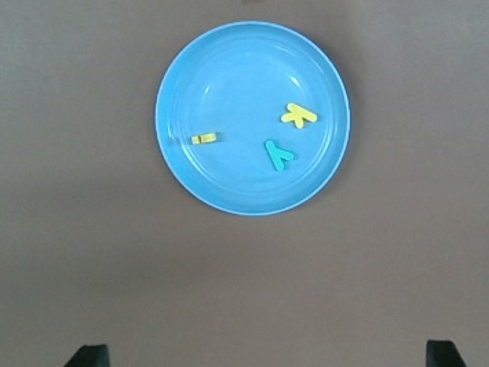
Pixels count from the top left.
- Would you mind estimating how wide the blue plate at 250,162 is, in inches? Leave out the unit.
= 7.8
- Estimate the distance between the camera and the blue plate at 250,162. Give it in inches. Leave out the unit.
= 22.3
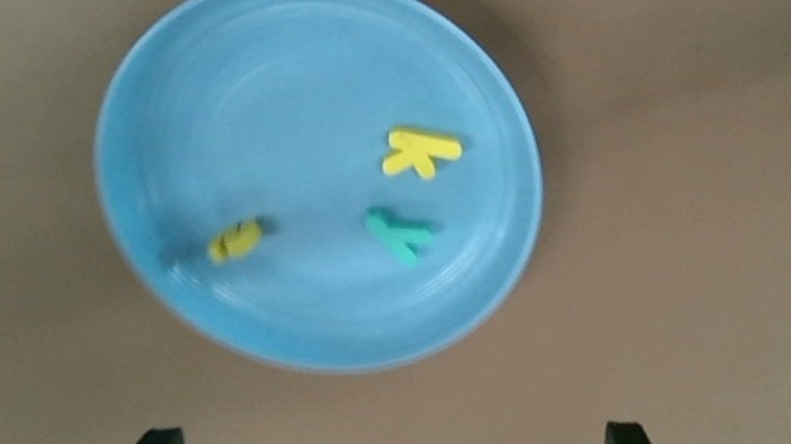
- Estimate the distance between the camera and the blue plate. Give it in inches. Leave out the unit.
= 12.4
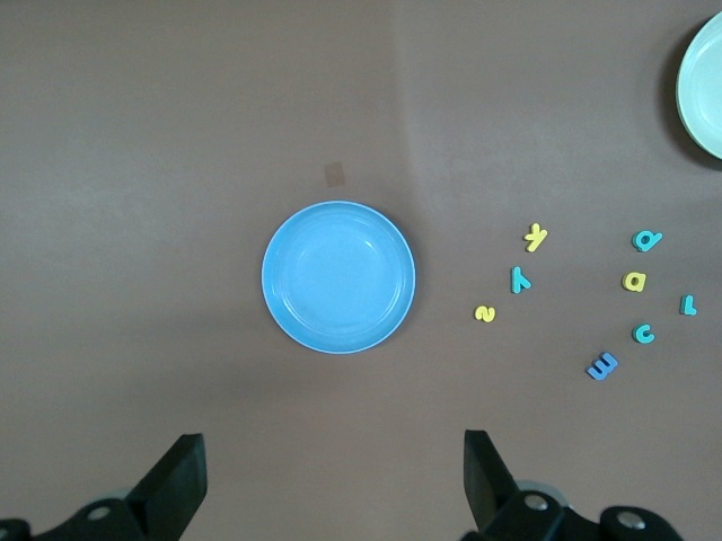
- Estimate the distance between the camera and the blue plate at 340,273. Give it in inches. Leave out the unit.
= 22.8
